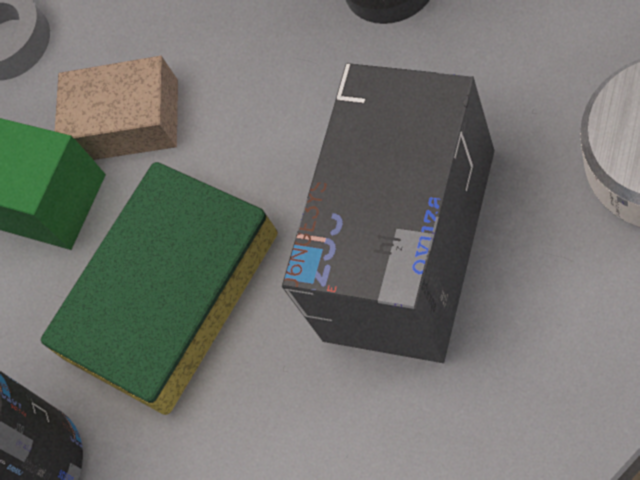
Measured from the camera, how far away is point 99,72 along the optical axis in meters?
0.733

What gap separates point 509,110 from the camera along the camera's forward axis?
691 millimetres

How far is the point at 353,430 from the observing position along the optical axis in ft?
2.105

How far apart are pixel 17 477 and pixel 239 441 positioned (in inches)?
4.35

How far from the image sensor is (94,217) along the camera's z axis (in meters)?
0.730

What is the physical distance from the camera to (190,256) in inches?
26.45

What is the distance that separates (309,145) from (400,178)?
0.399 ft

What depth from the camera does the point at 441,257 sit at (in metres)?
0.607

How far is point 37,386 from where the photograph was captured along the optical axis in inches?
27.39

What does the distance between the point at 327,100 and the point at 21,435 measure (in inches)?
9.83

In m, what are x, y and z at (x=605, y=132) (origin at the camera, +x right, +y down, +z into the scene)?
(0.139, -0.052, 0.633)

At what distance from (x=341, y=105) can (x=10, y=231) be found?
223 mm

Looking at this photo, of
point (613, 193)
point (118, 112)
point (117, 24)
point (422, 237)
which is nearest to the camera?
point (422, 237)

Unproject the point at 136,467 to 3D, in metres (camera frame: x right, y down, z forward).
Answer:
(-0.093, 0.116, 0.663)

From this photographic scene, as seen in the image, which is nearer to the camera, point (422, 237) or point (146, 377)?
point (422, 237)

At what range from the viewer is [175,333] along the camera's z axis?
2.153 ft

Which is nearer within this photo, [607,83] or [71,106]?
[607,83]
